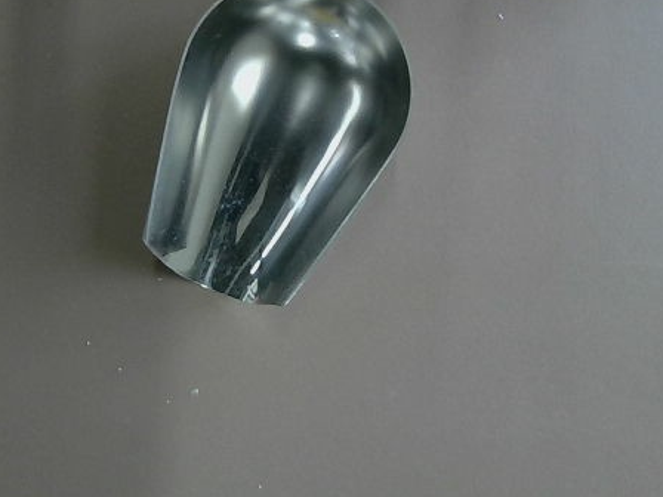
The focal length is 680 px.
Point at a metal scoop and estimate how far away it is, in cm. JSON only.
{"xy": [280, 161], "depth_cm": 29.7}
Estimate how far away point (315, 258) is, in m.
0.310
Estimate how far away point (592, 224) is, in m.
0.330
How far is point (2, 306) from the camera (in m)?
0.314
